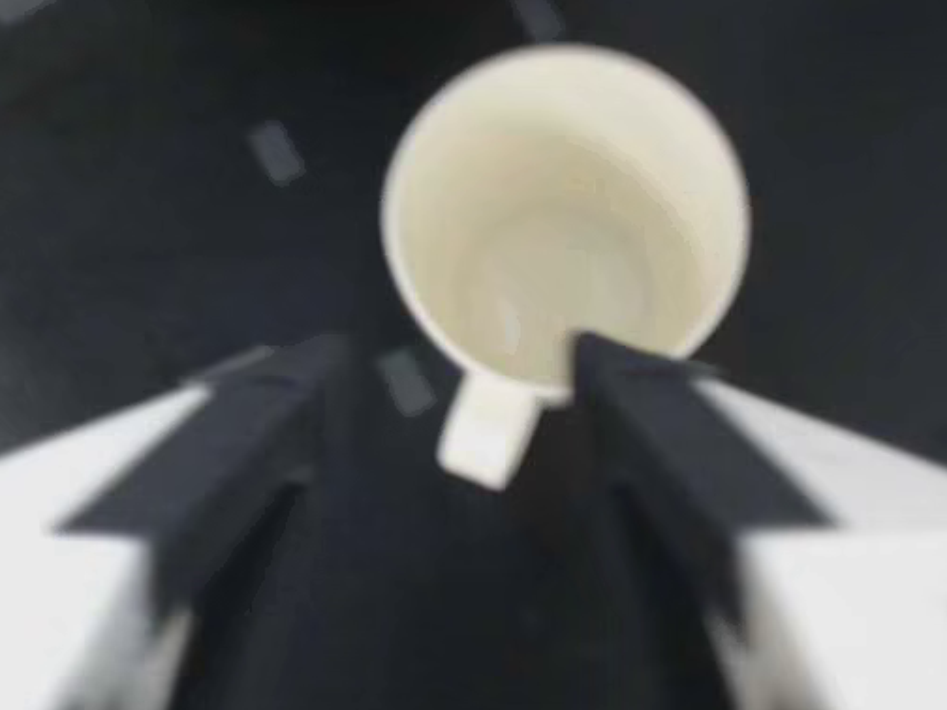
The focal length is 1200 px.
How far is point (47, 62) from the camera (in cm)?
36.6
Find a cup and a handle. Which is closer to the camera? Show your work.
Cup: pixel (564, 194), depth: about 34.3 cm
Handle: pixel (493, 412), depth: about 26.9 cm
Comparison: 26.9 < 34.3
Answer: handle
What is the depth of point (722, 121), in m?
0.354
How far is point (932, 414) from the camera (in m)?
0.336
